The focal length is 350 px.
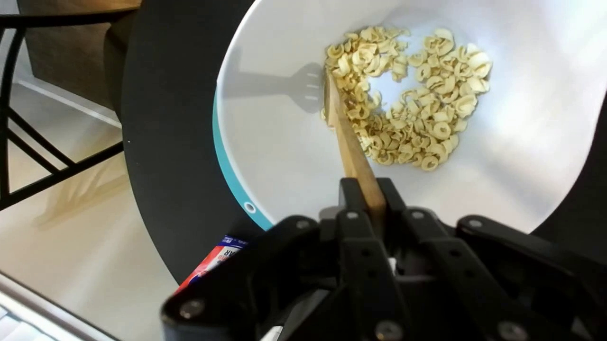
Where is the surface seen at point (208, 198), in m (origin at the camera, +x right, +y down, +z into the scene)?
(-0.178, 0.050, 0.637)

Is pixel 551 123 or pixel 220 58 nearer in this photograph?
pixel 551 123

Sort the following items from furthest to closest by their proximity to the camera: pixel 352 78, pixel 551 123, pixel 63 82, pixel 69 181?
pixel 63 82
pixel 69 181
pixel 352 78
pixel 551 123

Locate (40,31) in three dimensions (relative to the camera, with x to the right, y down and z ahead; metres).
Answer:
(-1.350, -0.714, 1.775)

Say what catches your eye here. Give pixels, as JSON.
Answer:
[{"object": "white bowl", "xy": [280, 157]}, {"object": "wooden fork-like utensil", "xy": [350, 147]}]

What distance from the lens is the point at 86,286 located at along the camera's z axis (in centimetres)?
100.8

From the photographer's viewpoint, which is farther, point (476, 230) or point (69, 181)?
point (69, 181)

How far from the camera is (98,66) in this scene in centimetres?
171.4

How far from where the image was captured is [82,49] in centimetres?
171.1

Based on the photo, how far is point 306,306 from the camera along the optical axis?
0.122 metres

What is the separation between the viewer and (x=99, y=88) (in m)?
1.780

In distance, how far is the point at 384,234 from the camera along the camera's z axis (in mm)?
147

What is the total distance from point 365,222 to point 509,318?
0.057m

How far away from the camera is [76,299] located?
97.6 centimetres

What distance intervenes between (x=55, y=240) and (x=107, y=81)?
0.537 m

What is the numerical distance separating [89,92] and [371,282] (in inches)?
83.89

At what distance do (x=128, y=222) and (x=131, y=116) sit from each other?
71.8 cm

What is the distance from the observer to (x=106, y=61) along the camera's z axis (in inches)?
39.06
